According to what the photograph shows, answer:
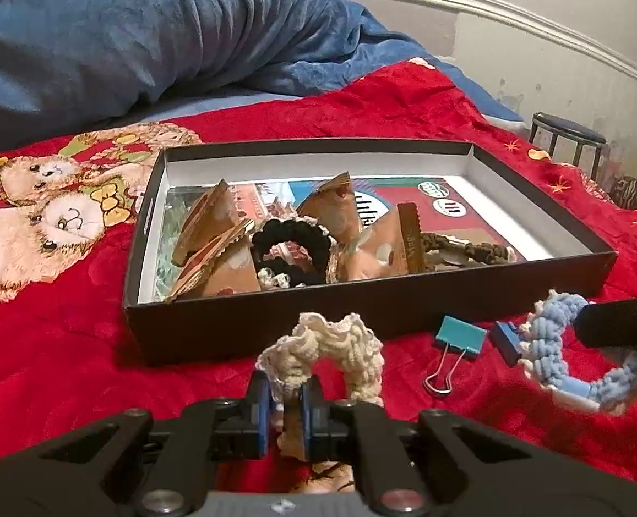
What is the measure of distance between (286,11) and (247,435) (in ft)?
2.459

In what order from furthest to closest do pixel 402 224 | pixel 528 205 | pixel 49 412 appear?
pixel 528 205 → pixel 402 224 → pixel 49 412

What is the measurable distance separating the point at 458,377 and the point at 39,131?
1.924ft

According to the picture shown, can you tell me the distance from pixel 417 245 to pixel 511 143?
431 millimetres

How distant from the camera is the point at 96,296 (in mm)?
230

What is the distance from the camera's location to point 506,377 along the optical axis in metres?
0.199

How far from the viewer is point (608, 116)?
1650 mm

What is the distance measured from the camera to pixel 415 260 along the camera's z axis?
223 millimetres

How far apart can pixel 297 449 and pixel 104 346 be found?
0.406ft

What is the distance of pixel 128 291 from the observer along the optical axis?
18.3cm

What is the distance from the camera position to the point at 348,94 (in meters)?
0.652

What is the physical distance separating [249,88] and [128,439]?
0.799 m

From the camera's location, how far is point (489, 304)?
22.6 cm

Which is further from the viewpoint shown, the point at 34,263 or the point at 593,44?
the point at 593,44

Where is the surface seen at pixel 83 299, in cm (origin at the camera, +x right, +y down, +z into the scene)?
(-14.7, 2.4, 22.7)

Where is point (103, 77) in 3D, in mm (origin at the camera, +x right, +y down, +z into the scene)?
(-296, -263, 484)

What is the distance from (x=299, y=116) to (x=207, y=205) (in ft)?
1.220

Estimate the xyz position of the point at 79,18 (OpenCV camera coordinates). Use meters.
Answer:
(-0.311, -0.332, 0.416)

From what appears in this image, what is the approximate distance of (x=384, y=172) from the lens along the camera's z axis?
0.394 meters

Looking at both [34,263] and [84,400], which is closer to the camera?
[84,400]

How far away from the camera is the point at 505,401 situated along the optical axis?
0.185 metres

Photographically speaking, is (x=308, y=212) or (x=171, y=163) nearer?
(x=308, y=212)

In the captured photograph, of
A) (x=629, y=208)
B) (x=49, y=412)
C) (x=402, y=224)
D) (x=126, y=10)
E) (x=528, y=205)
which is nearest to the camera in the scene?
(x=49, y=412)
